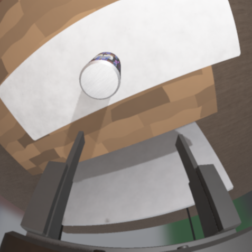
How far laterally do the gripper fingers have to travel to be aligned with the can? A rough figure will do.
Left by 4 centimeters.
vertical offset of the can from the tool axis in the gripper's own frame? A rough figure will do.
Up by 4 centimeters.
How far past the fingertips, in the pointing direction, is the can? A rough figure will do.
10 centimeters.
